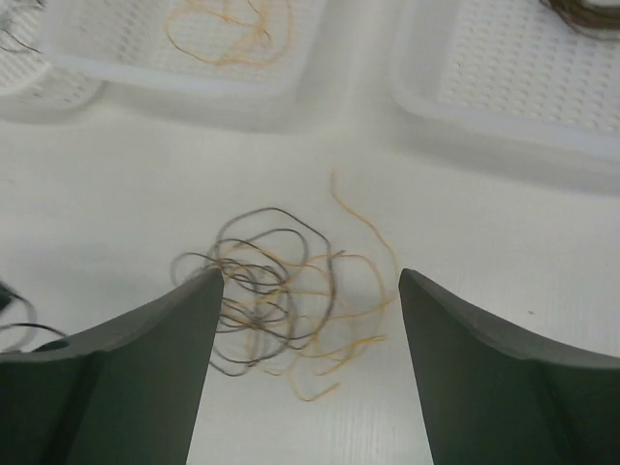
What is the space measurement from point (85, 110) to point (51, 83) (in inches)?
2.71

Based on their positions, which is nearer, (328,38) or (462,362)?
(462,362)

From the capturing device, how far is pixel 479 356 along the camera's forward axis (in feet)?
0.261

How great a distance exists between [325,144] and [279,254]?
12.1 centimetres

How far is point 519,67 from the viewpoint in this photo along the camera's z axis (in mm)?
360

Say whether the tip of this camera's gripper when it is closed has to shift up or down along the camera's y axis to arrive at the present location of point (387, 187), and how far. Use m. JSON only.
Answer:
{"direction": "up", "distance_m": 0.066}

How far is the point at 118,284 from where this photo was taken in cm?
40.7

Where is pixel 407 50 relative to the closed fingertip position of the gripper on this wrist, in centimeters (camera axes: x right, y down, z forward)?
(7.4, -15.9, 13.4)

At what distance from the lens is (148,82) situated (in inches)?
12.63

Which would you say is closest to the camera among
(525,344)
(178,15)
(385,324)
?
(525,344)

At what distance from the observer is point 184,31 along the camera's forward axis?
435 millimetres

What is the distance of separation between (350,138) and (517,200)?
0.169m

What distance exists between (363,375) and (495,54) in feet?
1.094

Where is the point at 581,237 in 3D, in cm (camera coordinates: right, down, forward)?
(23.9, 0.0, 33.0)

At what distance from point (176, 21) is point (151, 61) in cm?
5.6

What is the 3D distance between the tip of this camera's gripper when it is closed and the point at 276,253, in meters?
0.233

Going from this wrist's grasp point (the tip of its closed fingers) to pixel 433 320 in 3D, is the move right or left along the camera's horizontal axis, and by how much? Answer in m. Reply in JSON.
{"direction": "right", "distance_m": 0.037}

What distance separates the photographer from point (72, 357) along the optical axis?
65mm

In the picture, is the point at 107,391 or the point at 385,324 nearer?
the point at 107,391

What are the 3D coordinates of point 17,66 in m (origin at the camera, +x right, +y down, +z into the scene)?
(-0.374, -0.218, 0.478)

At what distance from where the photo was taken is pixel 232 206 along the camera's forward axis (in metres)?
0.397

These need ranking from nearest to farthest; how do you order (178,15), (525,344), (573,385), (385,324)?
1. (573,385)
2. (525,344)
3. (385,324)
4. (178,15)

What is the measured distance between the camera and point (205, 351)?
0.425ft

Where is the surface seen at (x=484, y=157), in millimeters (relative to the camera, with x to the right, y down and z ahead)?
(164, -76, 356)

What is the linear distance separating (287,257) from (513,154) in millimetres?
236

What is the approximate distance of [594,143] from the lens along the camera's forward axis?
245 mm

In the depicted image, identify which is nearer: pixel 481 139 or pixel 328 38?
pixel 481 139
